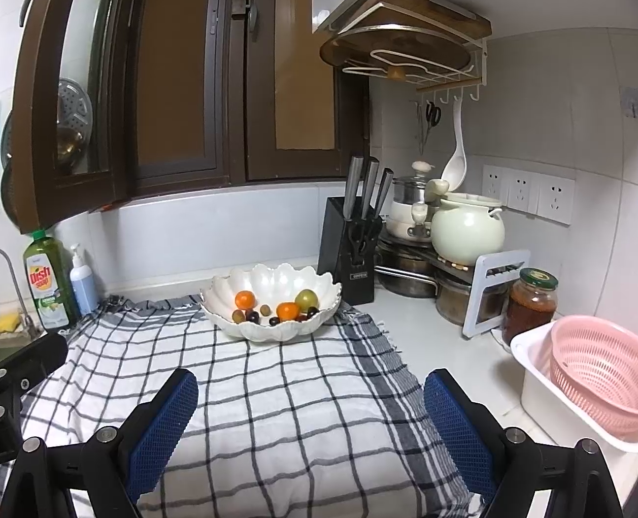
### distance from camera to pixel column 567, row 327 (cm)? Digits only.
35.2

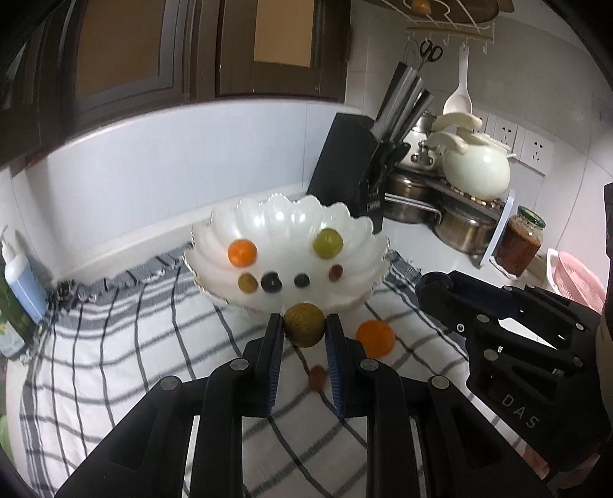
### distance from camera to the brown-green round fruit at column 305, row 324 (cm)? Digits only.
11.1

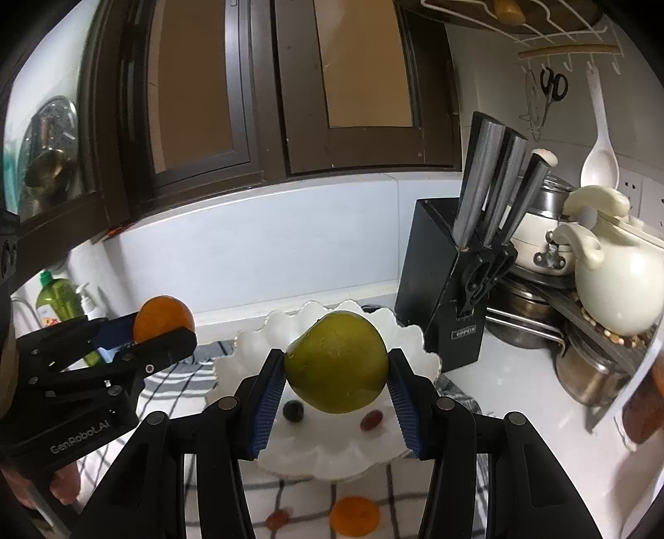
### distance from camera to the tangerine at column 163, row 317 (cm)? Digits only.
12.6

